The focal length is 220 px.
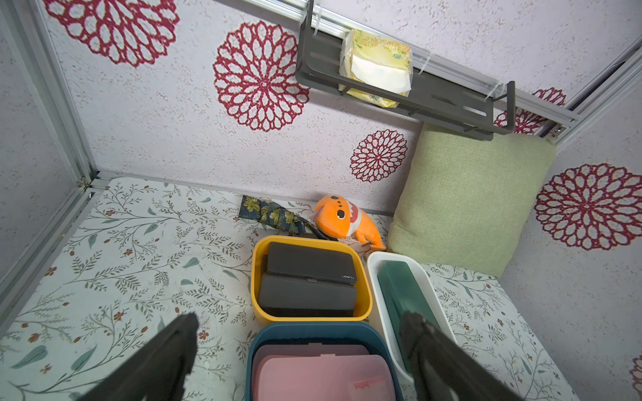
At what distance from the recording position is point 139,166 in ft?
1.858

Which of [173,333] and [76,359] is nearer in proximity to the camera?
[173,333]

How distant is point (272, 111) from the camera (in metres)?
0.523

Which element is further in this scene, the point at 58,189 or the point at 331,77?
the point at 58,189

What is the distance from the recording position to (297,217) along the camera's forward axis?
1.833 feet

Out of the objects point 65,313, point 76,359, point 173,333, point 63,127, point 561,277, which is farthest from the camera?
point 561,277

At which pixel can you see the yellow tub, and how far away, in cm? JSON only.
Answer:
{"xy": [255, 277], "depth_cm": 42.7}

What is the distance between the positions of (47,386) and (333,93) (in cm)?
57.4

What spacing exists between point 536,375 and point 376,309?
1.427 feet

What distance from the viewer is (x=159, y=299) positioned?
0.395 metres

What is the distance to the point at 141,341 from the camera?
350mm

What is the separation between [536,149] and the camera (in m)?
0.582

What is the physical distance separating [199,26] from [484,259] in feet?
2.797

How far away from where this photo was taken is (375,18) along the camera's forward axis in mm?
425

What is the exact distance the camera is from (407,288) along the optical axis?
0.502 m

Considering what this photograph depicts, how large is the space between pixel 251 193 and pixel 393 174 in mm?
435

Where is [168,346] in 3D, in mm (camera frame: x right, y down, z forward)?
(-46, 47, 76)

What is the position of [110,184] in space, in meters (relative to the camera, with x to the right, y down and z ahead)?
(-0.450, -0.030, 0.518)
